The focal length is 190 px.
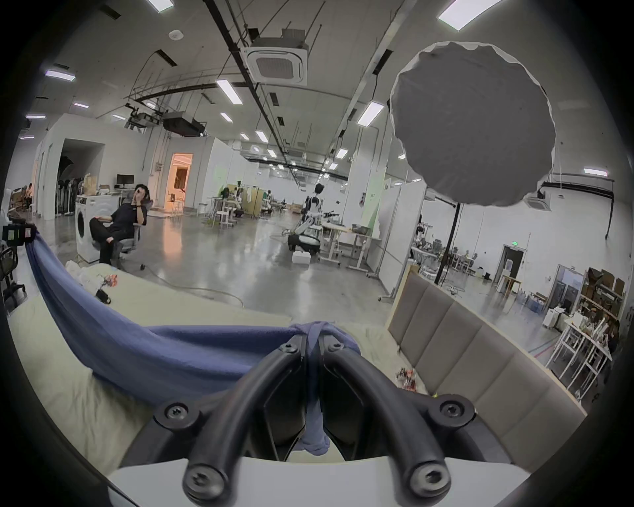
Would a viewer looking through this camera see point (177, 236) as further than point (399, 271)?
Yes

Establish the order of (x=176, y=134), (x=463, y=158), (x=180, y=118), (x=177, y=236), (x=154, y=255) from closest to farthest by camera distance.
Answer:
1. (x=463, y=158)
2. (x=154, y=255)
3. (x=177, y=236)
4. (x=180, y=118)
5. (x=176, y=134)

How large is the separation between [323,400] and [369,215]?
12.736ft

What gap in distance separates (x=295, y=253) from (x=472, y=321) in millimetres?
3072

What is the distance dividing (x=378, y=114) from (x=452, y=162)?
367.4cm

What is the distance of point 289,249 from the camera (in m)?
4.155

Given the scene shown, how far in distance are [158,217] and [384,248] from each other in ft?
20.261

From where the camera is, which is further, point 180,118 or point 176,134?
point 176,134

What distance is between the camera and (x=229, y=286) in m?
1.996

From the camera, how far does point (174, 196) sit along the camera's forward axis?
5.400 m

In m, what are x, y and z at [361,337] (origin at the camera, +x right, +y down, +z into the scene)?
(0.210, 0.396, 0.815)

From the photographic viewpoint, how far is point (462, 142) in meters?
0.570

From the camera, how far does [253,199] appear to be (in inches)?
247.38

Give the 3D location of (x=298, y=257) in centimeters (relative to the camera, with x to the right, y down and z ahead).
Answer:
(-34.4, 6.5, 333.5)

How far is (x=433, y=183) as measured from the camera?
80.4 cm

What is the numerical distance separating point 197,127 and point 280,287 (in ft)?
21.940

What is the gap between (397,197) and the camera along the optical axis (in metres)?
3.059

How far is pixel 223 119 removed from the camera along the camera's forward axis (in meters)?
5.233

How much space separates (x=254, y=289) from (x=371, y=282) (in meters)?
2.014

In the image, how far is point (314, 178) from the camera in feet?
21.522

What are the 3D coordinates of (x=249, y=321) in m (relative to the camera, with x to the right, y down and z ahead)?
(-0.315, 0.310, 0.798)

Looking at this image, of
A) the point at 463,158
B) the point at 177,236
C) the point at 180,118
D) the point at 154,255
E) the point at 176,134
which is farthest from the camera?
the point at 176,134
